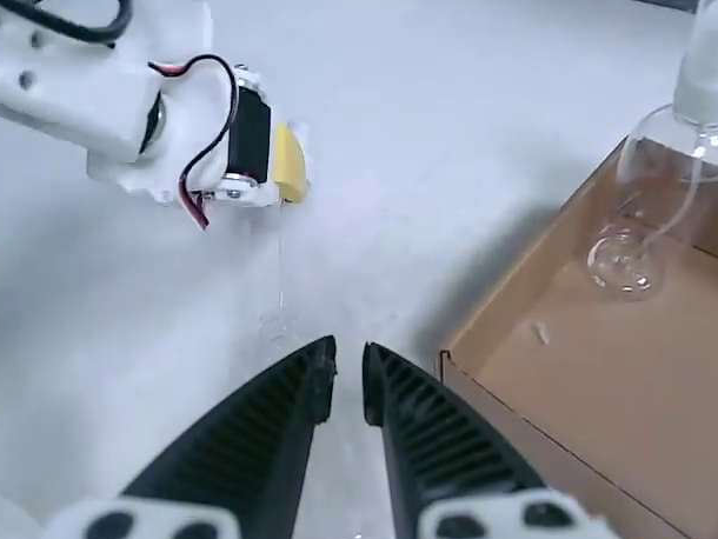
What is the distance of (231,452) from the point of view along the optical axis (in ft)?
0.31

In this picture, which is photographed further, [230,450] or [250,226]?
[250,226]

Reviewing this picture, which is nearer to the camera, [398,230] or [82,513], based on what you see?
[82,513]

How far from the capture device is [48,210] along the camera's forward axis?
365 millimetres

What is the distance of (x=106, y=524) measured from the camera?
7.2 centimetres

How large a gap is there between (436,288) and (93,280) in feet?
0.67

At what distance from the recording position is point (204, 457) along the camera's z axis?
3.62 inches

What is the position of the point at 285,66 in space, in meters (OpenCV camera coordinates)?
(-0.059, -0.163, 0.430)

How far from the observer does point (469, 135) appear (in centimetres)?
35.5

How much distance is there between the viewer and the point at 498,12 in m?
0.44

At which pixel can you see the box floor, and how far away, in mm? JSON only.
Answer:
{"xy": [597, 380], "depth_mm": 244}

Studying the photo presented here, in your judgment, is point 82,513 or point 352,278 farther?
point 352,278

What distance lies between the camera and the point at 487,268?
0.29 meters

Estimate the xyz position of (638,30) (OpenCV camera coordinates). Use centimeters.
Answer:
(21.3, -18.3, 40.2)

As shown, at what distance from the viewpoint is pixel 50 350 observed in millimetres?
297

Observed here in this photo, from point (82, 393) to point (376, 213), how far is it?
7.39 inches

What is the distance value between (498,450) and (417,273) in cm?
20.4

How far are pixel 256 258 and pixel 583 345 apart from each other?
18.6cm
